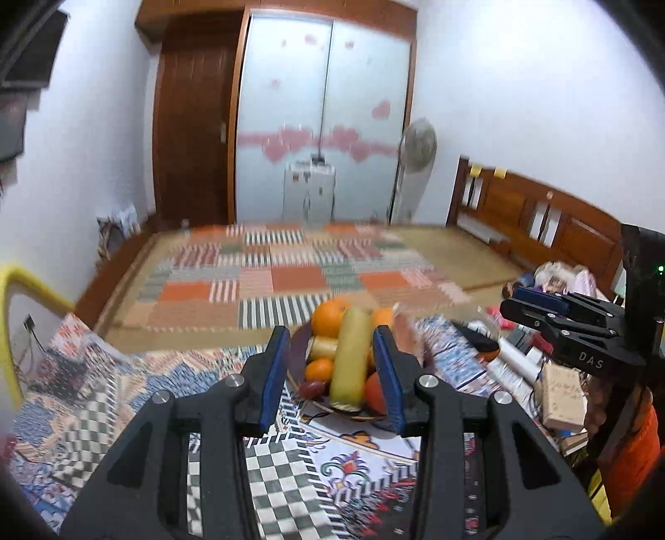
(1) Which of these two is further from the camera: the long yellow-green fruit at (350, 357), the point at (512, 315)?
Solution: The long yellow-green fruit at (350, 357).
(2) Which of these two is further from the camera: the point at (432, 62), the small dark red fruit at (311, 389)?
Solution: The point at (432, 62).
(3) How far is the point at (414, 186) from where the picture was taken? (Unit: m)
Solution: Approximately 2.092 metres.
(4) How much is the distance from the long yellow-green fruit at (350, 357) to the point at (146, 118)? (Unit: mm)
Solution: Approximately 2918 millimetres.
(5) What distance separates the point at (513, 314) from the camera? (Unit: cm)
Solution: Approximately 17.3 centimetres.
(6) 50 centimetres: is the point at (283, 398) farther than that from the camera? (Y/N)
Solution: N.
